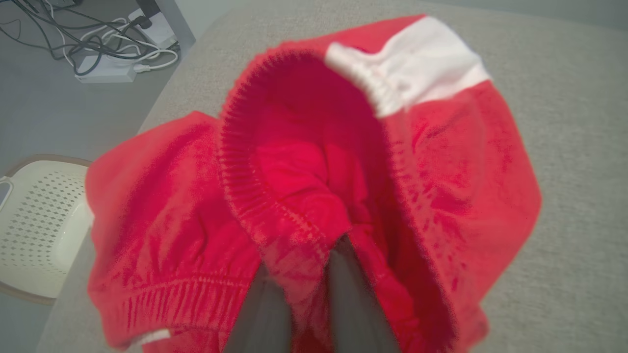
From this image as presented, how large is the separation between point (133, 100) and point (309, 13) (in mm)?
701

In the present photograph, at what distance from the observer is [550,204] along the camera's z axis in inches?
5.09

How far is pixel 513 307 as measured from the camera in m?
0.112

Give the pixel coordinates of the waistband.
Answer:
[240, 195]

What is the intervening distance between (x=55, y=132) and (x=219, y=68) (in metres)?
0.836

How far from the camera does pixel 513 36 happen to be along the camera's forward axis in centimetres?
19.8

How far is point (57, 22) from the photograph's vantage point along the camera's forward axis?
0.869 meters

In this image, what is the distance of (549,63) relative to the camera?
178 mm

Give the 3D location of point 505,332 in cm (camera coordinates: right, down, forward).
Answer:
(8.9, 7.5, 10.9)

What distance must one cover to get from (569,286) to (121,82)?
1.005 m

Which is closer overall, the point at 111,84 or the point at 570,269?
the point at 570,269

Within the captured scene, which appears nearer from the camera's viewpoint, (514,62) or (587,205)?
(587,205)

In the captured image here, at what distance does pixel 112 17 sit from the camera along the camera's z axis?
83.9 cm

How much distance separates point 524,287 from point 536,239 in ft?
0.085

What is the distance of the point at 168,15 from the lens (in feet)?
1.840

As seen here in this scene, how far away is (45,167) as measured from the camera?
17.80 inches

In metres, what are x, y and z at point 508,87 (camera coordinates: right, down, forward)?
(0.138, -0.060, 0.168)

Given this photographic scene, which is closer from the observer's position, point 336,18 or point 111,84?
point 336,18
